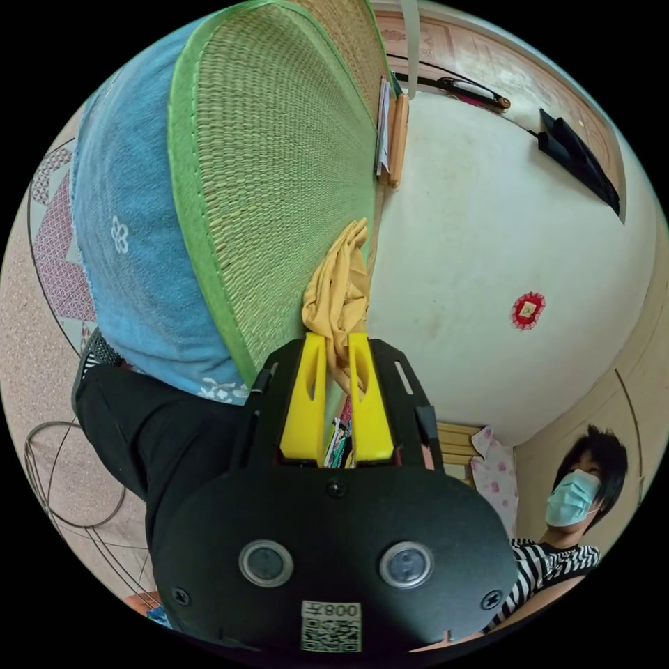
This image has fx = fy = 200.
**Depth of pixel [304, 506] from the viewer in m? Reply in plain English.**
Around 0.042 m.

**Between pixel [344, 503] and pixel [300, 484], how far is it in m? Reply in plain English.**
About 0.014 m, straight-line.

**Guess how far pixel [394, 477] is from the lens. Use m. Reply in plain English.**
0.048 m from the camera.

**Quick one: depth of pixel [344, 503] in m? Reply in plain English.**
That's 0.043 m.

